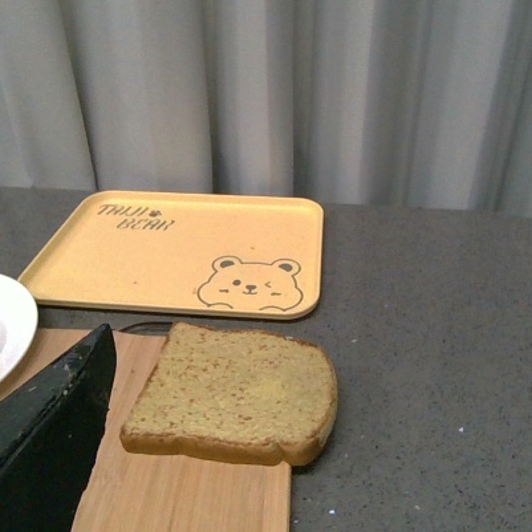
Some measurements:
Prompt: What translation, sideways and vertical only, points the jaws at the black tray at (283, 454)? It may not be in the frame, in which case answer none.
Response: none

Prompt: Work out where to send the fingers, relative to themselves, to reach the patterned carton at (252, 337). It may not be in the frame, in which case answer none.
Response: none

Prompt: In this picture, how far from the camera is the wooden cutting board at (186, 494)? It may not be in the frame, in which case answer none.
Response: around 13.4 inches

